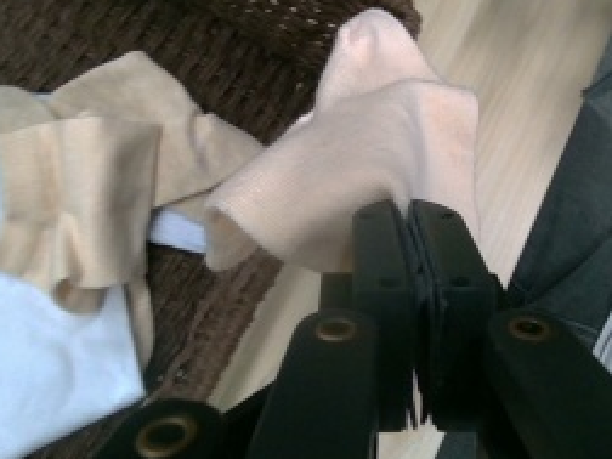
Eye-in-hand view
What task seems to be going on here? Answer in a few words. Moving socks at a basket
How far away from the viewer does pixel (397, 231) sit? 9.7 centimeters
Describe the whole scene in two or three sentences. A black gripper holds a pale pink sock over the edge of a dark brown woven basket. Tan and white fabric items lie on the left side of the picture. A light wood-look surface and some dark fabric are visible on the right.
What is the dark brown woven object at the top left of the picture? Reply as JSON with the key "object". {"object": "basket"}
When you look at this photo, can you tell me which of the two, pixel (292, 273) or the pale pink sock at (372, 159), is positioned farther away from the camera that took it? pixel (292, 273)
Need to know the nearer one: pixel (270, 168) or the tan sock at (86, 180). pixel (270, 168)
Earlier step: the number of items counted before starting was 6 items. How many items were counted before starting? 6 items were counted before starting.
